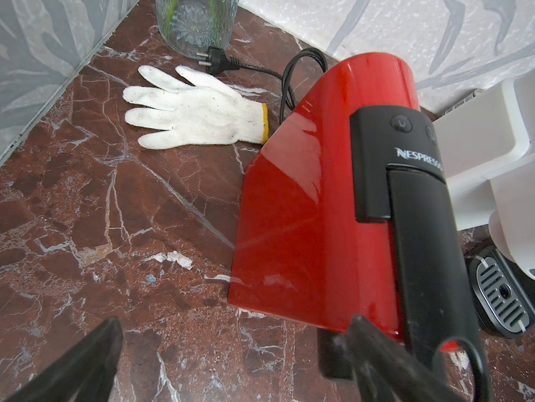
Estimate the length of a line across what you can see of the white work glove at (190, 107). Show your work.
Actual size: about 18.1 cm
Opposite edges: (149, 107), (266, 107)
Size in the image = 266 - 149 = 117 px
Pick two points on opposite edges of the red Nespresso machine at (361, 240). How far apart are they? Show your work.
Actual size: about 20.5 cm
Opposite edges: (232, 270), (454, 220)
Size in the image = sqrt((454 - 232)^2 + (270 - 220)^2) = 228 px
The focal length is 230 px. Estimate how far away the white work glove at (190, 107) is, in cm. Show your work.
Depth = focal length * actual size / size in the image = 230 * 18.1 / 117 = 35.6 cm
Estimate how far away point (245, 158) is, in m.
0.339
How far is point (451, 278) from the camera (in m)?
0.104
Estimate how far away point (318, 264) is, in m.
0.139
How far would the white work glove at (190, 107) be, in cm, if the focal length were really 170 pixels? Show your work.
Depth = focal length * actual size / size in the image = 170 * 18.1 / 117 = 26.3 cm
